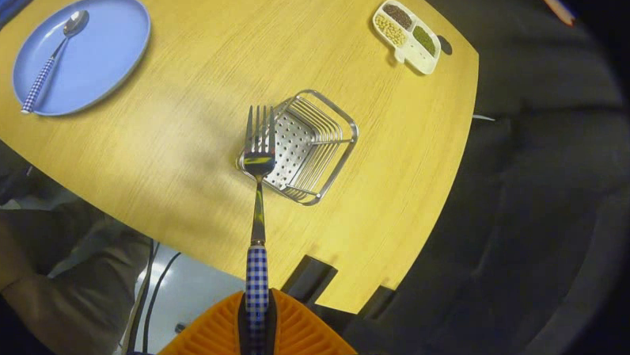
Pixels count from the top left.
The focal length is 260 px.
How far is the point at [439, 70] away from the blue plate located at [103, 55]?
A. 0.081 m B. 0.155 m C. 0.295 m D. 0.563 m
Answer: D
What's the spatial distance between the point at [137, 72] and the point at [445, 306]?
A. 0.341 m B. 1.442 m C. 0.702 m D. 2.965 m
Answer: C
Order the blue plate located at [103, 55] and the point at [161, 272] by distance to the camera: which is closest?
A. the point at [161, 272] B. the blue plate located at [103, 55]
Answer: B
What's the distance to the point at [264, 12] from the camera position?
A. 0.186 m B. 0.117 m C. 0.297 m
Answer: C
